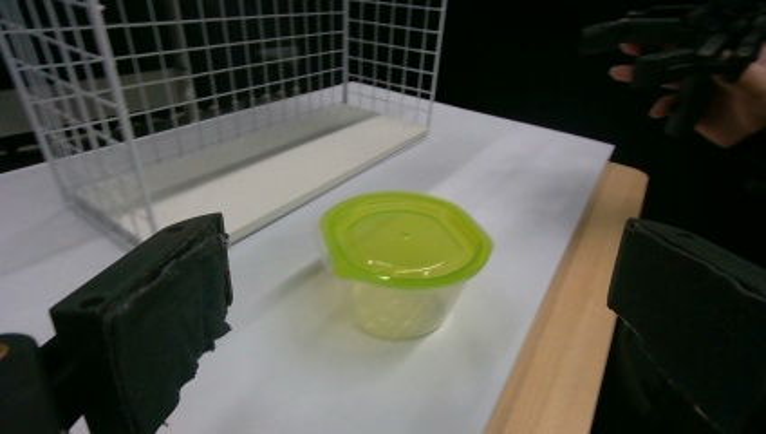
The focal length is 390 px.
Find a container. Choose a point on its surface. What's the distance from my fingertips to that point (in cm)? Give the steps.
Where the fingertips would meet: at (416, 243), depth ~ 11.4 cm
Container: at (405, 263), depth ~ 23.1 cm
Ahead = object depth - fingertip depth = 23.1 - 11.4 = 11.7 cm
Right of the fingertips ~ 0.4 cm
Down from the fingertips ~ 1.9 cm
Distance = sqrt(ahead**2 + right**2 + down**2) = sqrt(11.7**2 + 0.4**2 + 1.9**2) = 11.9 cm
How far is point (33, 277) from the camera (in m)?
0.274
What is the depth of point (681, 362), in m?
0.071
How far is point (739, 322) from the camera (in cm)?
6.1
